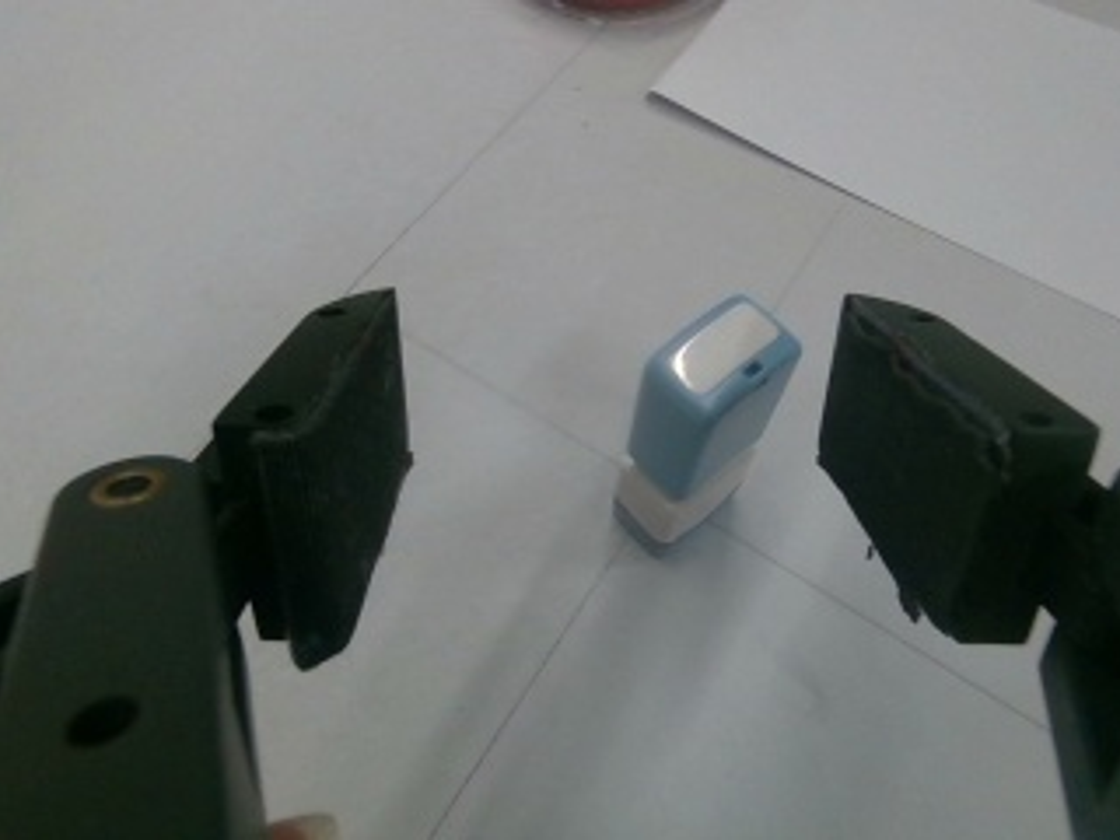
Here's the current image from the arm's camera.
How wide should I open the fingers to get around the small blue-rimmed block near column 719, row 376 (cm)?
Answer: 3.4 cm.
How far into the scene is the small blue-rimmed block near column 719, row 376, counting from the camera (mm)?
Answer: 112 mm.
